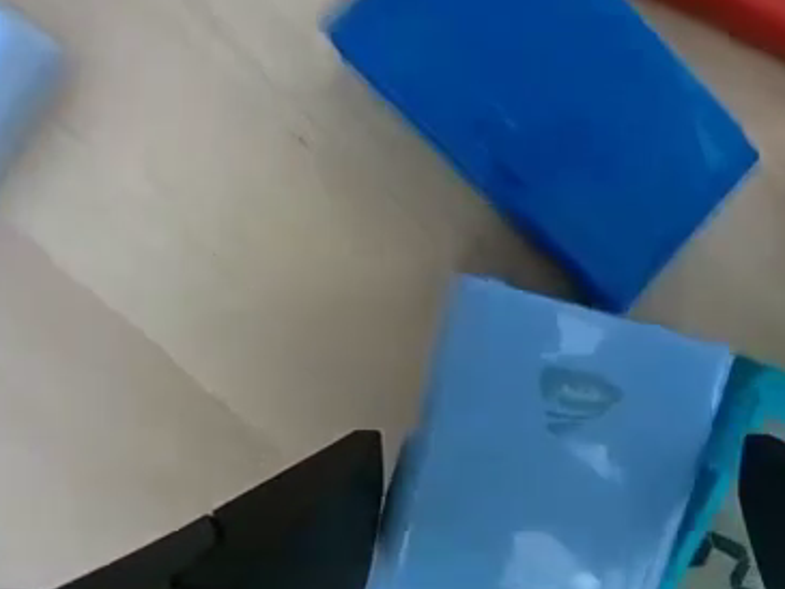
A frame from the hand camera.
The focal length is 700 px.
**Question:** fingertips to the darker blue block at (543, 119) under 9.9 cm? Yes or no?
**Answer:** Yes.

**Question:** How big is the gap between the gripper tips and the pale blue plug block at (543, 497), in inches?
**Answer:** 0.5 in.

